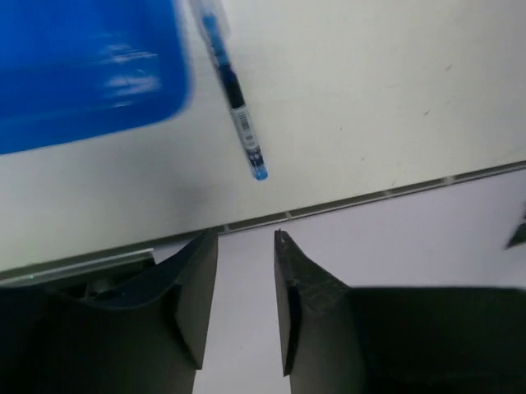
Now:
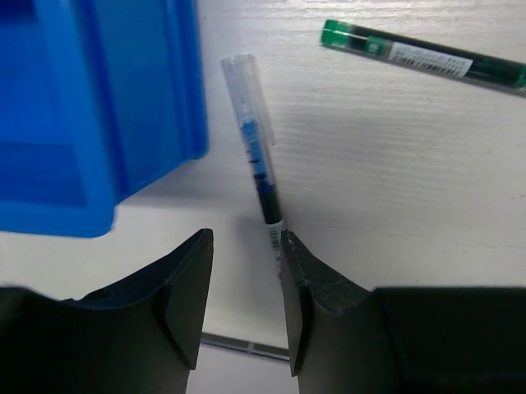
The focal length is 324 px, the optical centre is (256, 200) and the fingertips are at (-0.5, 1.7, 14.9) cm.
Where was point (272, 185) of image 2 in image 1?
[234, 74]
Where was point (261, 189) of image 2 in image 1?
[227, 79]
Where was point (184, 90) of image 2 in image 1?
out of view
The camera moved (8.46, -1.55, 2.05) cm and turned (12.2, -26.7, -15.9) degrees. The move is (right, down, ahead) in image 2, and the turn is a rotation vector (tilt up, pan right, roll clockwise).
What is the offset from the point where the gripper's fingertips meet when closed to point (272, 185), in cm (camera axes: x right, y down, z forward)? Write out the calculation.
Same point in image 1: (234, 74)
Lens distortion: small
With the camera's turn undone = (234, 74) rotated by (-12.2, 26.7, 15.9) degrees = (416, 161)
Disparity in x = 416 - 272 = 144 px
Pixels from centre = 416 - 256 = 160 px
Depth = (focal length × move right - pixels from centre × move ahead) / disparity = (324 × 8.46 - 160 × 2.05) / 144 = (2741.04 - 328) / 144 = 2413.04 / 144 = 16.8 cm
Right of the camera = (x - centre x) × depth / focal length = (272 - 256) × 16.8 / 324 = 0.8 cm
Down from the camera = (y - centre y) × depth / focal length = (185 - 200) × 16.8 / 324 = -0.8 cm
From the fingertips = (right, down, depth) - fingertips = (0.8, -0.8, 16.8) - (-0.5, 1.7, 14.9) = (1.3, -2.5, 1.9) cm
Is that point where the fingertips would close? no
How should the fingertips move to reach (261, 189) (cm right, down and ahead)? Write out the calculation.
Same point in image 1: (227, 79)
Lens distortion: small
With the camera's turn undone = (227, 79) rotated by (-12.2, 26.7, 15.9) degrees = (407, 164)
Disparity in x = 407 - 261 = 146 px
Pixels from centre = 407 - 256 = 151 px
Depth = (focal length × move right - pixels from centre × move ahead) / disparity = (324 × 8.46 - 151 × 2.05) / 146 = (2741.04 - 309.55) / 146 = 2431.49 / 146 = 16.7 cm
Right of the camera = (x - centre x) × depth / focal length = (261 - 256) × 16.7 / 324 = 0.3 cm
Down from the camera = (y - centre y) × depth / focal length = (189 - 200) × 16.7 / 324 = -0.6 cm
From the fingertips = (right, down, depth) - fingertips = (0.3, -0.6, 16.7) - (-0.5, 1.7, 14.9) = (0.8, -2.3, 1.8) cm
Is that point where the fingertips would close? no
